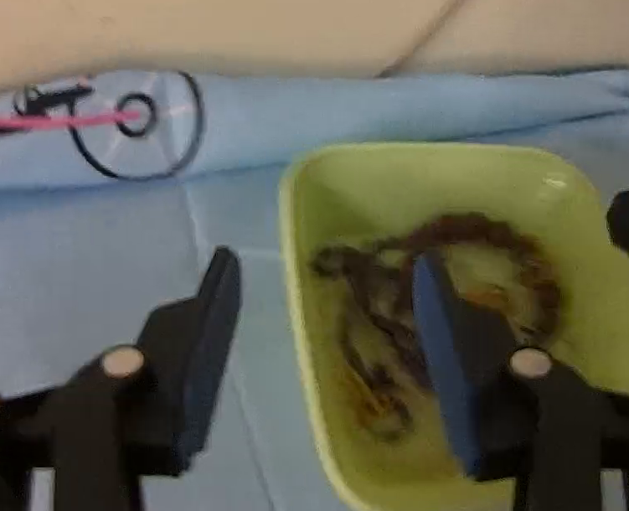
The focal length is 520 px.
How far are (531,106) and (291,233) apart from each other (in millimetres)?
218

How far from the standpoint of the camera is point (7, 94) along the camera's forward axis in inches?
8.92

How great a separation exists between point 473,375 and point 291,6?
0.747ft

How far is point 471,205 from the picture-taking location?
278 millimetres

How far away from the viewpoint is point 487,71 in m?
0.343

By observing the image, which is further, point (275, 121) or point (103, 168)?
point (275, 121)

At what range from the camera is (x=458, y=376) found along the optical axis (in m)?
0.080

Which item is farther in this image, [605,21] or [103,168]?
[605,21]

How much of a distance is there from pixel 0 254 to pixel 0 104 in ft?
0.250

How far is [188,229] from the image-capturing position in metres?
0.262

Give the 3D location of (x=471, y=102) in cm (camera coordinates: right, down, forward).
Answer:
(10.3, -9.6, 31.5)

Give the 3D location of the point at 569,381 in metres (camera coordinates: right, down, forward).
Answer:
(0.039, 0.021, 0.073)

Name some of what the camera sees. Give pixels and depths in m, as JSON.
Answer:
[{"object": "beaded jewelry", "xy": [487, 237], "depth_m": 0.282}, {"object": "blue cartoon sheet", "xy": [26, 253], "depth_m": 0.234}]

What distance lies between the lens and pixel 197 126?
256mm

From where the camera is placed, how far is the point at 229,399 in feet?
0.735

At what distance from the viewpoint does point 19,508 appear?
0.201 feet

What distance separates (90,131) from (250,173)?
0.092m

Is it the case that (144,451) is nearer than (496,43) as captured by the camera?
Yes
